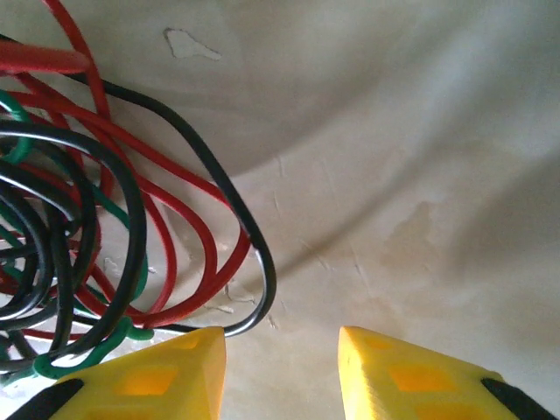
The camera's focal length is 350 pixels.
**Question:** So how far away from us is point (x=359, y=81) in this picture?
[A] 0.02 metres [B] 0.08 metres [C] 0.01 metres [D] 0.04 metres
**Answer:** [B] 0.08 metres

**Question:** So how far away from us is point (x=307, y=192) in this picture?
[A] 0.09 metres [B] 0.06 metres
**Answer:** [A] 0.09 metres

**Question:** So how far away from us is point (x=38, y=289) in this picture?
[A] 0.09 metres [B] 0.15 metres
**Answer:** [A] 0.09 metres

